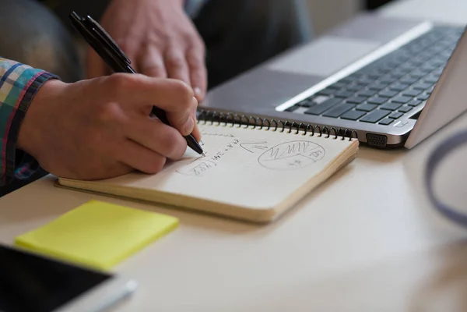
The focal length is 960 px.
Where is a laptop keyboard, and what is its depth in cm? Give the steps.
Position in the image: (387, 82)
Endpoints: (286, 110), (463, 29)
Size in pixels = √((463 − 286)² + (110 − 29)²) = 195 px
Real size ≈ 16.1 cm
Depth = focal length × real size ÷ size in pixels = 960 × 16.1 ÷ 195 = 79.3 cm
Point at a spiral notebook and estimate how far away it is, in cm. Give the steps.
Position in the image: (240, 169)
Endpoints: (62, 186), (356, 148)
Size in pixels = √((356 − 62)² + (186 − 148)²) = 296 px
Real size ≈ 20.2 cm
Depth = focal length × real size ÷ size in pixels = 960 × 20.2 ÷ 296 = 65.5 cm
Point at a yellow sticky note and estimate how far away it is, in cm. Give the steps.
Position in the image: (97, 233)
Endpoints: (16, 244), (177, 224)
Size in pixels = √((177 − 16)² + (244 − 224)²) = 162 px
Real size ≈ 10.1 cm
Depth = focal length × real size ÷ size in pixels = 960 × 10.1 ÷ 162 = 59.9 cm
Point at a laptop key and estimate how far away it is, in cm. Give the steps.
Position in the image: (323, 106)
Endpoints: (305, 113), (340, 99)
Size in pixels = √((340 − 305)² + (113 − 99)²) = 38 px
Real size ≈ 2.9 cm
Depth = focal length × real size ÷ size in pixels = 960 × 2.9 ÷ 38 = 73.3 cm
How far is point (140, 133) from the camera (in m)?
0.649
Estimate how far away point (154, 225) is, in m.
0.606
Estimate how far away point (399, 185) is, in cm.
64.4
